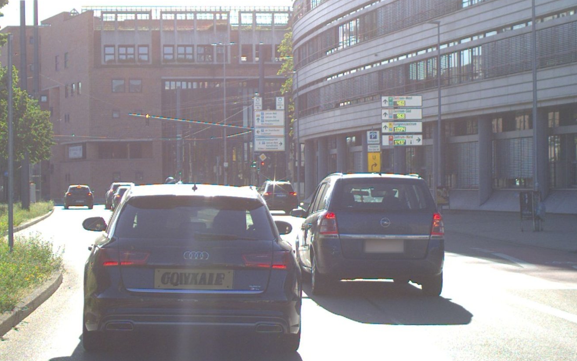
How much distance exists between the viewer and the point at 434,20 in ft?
239

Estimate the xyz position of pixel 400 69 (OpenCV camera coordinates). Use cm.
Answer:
(579, -570, 7786)

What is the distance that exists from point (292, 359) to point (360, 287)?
25.0 ft

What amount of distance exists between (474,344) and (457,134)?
57.7 meters

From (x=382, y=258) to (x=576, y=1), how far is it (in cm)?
3976

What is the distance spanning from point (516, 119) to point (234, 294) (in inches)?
2186

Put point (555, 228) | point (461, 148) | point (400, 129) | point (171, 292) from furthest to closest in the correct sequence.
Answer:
1. point (461, 148)
2. point (400, 129)
3. point (555, 228)
4. point (171, 292)

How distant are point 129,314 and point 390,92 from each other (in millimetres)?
68506

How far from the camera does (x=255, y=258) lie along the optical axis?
38.5 ft

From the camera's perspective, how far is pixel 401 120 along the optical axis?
217 feet

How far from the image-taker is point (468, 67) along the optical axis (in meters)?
68.4

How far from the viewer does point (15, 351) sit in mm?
13452

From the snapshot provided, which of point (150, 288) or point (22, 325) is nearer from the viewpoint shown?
point (150, 288)

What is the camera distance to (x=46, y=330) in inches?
604

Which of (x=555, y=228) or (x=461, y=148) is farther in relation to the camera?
(x=461, y=148)

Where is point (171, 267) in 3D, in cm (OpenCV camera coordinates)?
(-90, 66, 1158)

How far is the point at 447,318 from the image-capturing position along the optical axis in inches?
688

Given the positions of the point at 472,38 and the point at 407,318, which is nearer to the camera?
the point at 407,318

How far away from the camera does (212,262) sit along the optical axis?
1156cm

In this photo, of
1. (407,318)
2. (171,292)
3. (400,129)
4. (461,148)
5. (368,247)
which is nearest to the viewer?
(171,292)

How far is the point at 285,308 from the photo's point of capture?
11.5 meters

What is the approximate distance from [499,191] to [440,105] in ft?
14.9

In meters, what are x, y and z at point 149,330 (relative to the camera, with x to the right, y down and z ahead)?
(-1.07, 1.14, 11.54)
